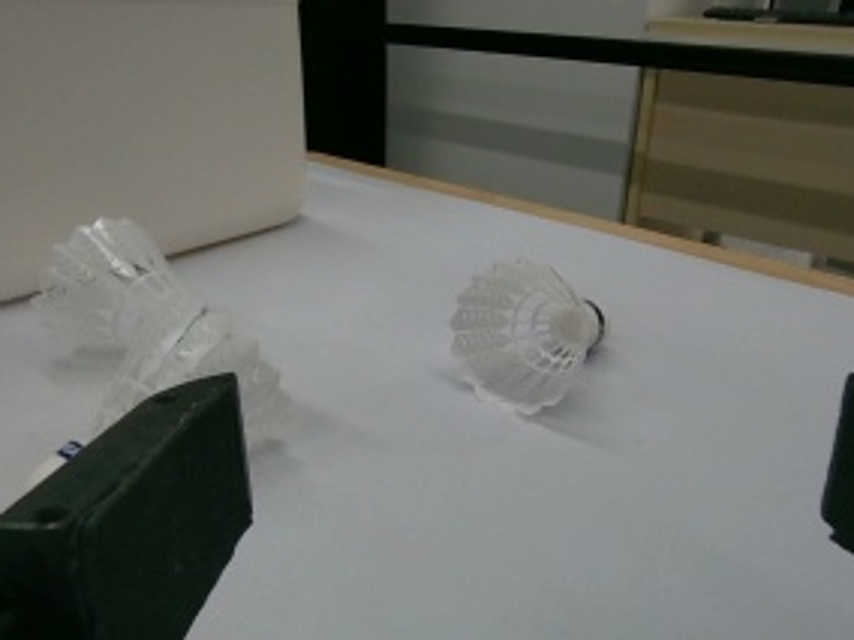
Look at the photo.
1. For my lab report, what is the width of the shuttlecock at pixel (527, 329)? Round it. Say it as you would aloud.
six centimetres
